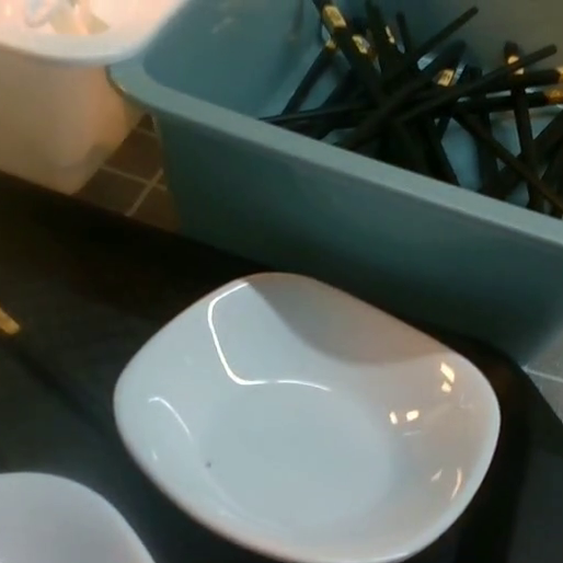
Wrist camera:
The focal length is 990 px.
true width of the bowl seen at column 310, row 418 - 0.128 m
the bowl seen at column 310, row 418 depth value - 0.386 m
